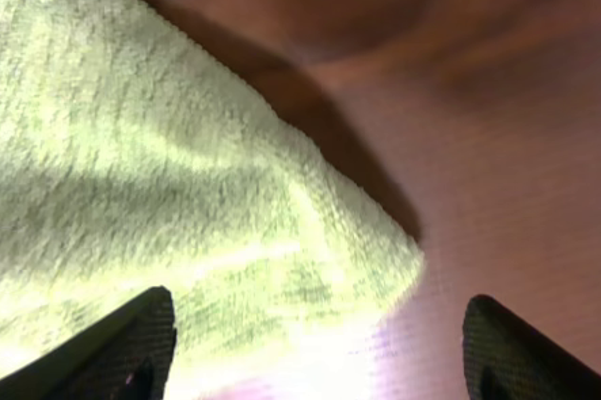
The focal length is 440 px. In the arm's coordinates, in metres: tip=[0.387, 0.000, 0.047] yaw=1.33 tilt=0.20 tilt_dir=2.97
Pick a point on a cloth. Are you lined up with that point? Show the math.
Cloth: at (91, 167)
Going straight down, the gripper lands at: (319, 254)
Offset right in the picture ≈ -0.071 m
Offset up in the picture ≈ 0.023 m
Picture right, in the arm's axes = (cos(yaw), sin(yaw)) = (cos(1.33), sin(1.33)) = (0.238, 0.971)
Picture up, in the arm's axes = (-sin(yaw), cos(yaw)) = (-0.971, 0.238)
Move = offset right * picture right + offset up * picture up = -0.071 * (0.238, 0.971) + 0.023 * (-0.971, 0.238) = (-0.039, -0.063) m
Goal = tip + move = (0.387, 0.000) + (-0.039, -0.063) = (0.348, -0.063) m
Distance to move = sqrt((-0.039)^2 + (-0.063)^2) = 0.074 m
Lined up (within 0.02 m)? 0.074 >= 0.02, so no
